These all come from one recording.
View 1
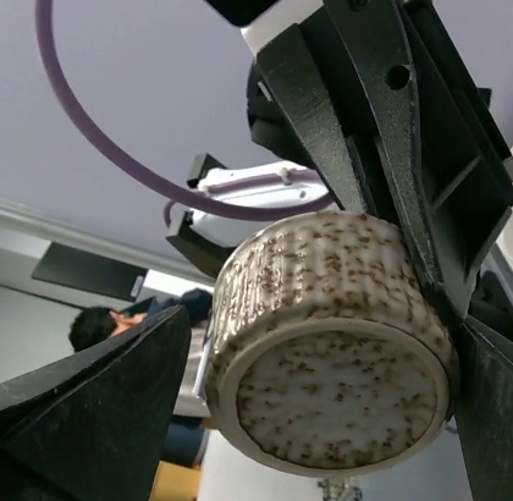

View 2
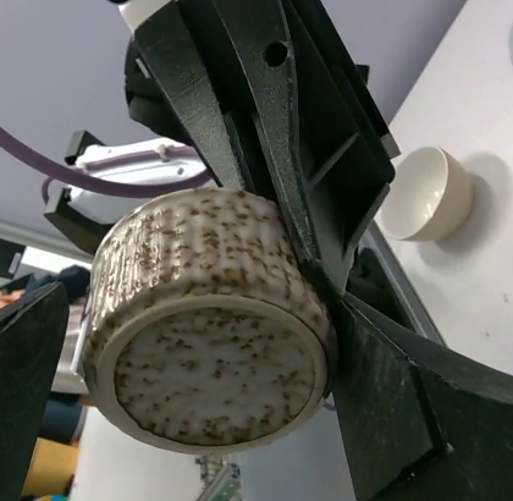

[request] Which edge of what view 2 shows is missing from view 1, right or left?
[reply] right
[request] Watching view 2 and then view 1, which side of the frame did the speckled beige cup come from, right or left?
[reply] left
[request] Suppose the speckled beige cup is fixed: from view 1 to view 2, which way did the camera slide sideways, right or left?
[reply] right
